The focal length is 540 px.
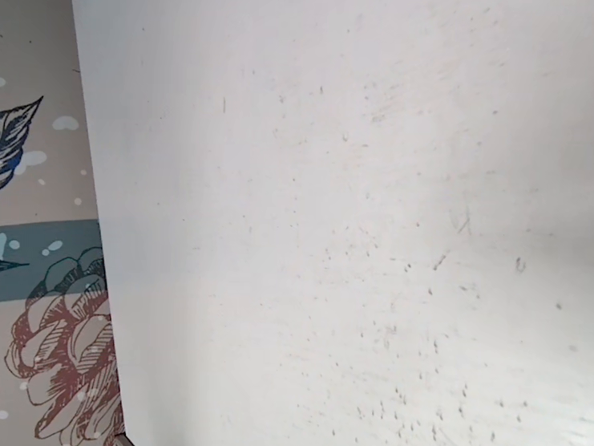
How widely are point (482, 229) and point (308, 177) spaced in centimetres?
10.5

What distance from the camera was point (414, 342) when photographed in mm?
182

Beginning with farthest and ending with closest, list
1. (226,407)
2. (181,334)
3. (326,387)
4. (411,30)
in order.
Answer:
(181,334) > (226,407) > (326,387) > (411,30)

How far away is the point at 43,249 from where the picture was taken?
2.396ft

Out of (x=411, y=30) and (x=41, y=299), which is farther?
(x=41, y=299)

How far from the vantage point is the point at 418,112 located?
0.574 ft

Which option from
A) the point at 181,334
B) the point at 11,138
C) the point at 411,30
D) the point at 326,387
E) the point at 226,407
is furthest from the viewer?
the point at 11,138

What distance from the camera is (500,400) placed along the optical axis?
0.480 feet

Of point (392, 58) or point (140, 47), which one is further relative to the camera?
point (140, 47)

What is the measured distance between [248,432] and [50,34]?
0.575m

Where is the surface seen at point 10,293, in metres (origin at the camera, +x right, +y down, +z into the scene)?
(-0.328, 0.085, 0.716)

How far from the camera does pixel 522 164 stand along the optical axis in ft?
0.452

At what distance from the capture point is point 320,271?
23.8cm

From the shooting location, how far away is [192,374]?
41.7cm

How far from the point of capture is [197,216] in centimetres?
37.6

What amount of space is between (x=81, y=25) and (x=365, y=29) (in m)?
0.539

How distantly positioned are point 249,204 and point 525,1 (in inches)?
7.40

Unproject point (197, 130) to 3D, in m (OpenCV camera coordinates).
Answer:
(-0.057, -0.051, 0.362)

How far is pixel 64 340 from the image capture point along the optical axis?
29.05 inches

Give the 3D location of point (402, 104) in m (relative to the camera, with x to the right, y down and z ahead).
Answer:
(0.037, -0.036, 0.182)

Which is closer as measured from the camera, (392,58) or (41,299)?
(392,58)

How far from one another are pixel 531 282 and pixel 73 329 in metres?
0.702

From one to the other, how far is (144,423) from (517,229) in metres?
0.531
